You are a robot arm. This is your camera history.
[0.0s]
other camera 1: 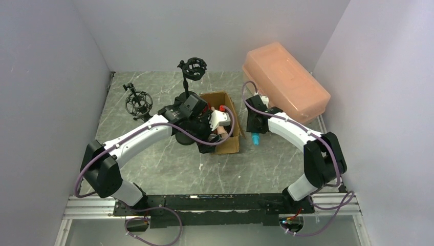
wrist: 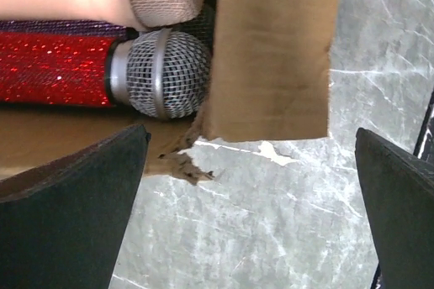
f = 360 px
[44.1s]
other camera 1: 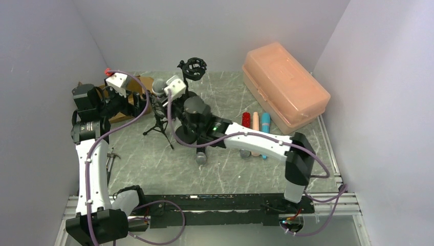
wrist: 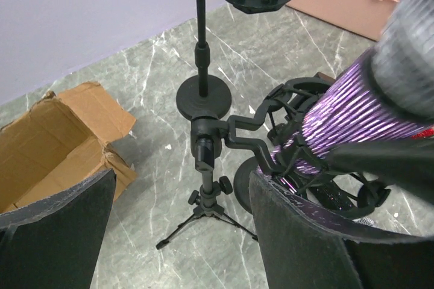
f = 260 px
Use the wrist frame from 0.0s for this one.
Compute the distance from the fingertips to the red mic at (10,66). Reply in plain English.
Roughly 13.7 cm.

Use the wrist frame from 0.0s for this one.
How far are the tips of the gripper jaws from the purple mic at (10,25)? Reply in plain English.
Roughly 16.1 cm.

